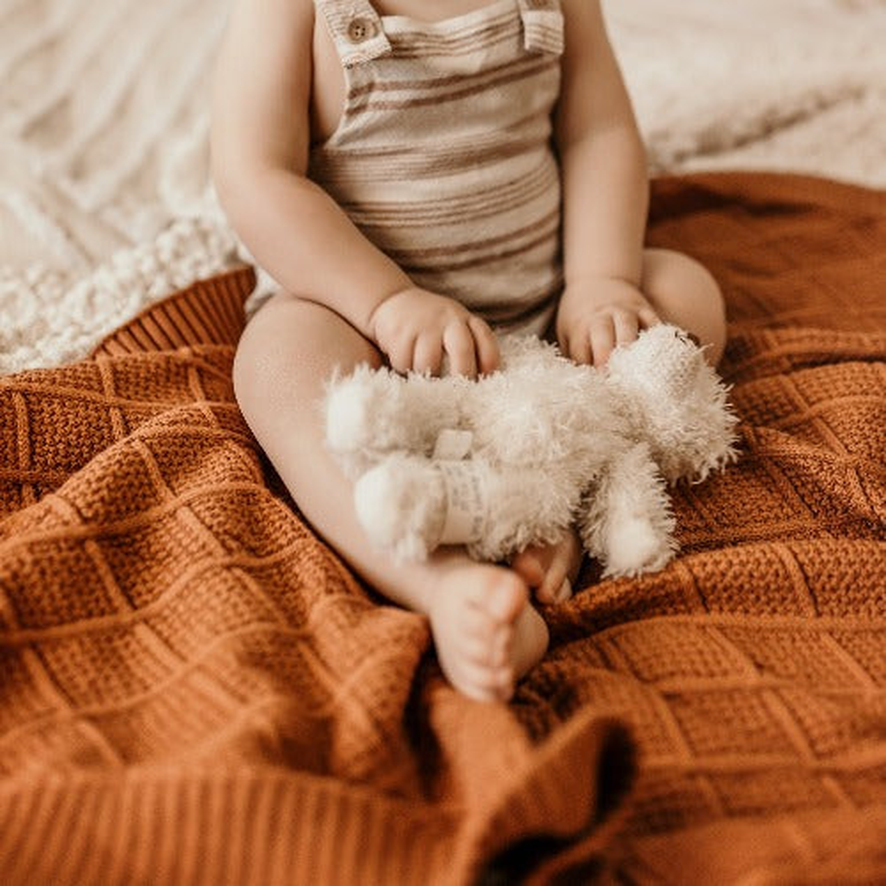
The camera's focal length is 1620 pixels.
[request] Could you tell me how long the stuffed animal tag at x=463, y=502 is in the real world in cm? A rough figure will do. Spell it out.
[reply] Four centimetres.
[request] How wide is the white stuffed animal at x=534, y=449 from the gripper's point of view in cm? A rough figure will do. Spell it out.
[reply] Twelve centimetres.
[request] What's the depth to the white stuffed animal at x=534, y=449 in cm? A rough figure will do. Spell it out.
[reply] Ninety-one centimetres.
